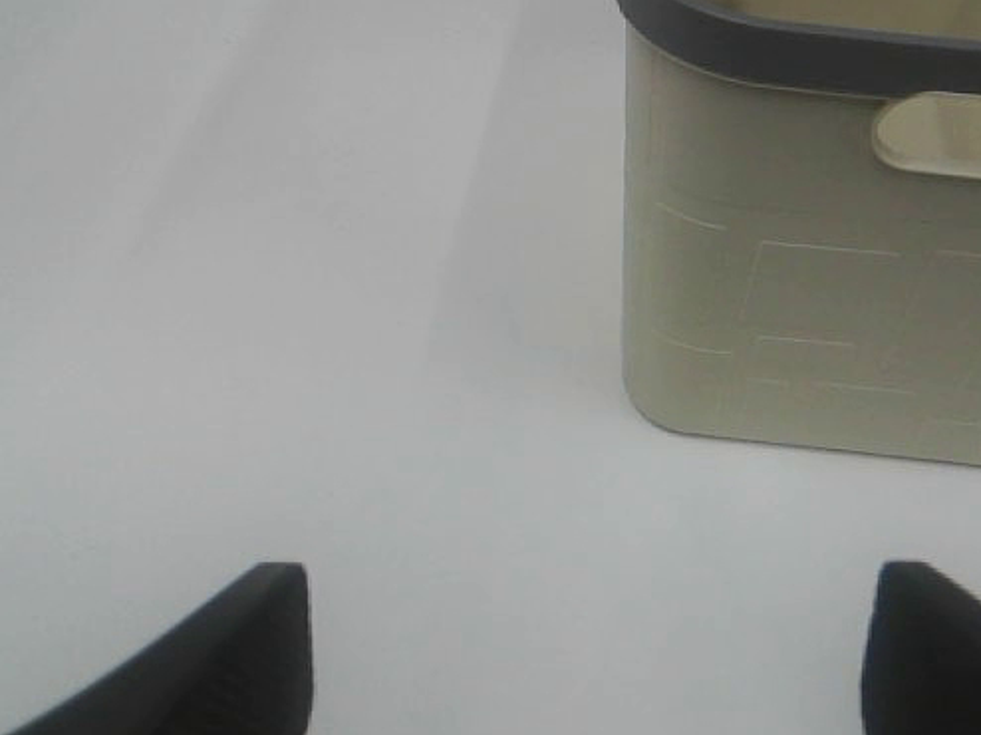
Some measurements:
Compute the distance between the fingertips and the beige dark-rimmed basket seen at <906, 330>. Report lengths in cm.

I'd put it at 26.1 centimeters.

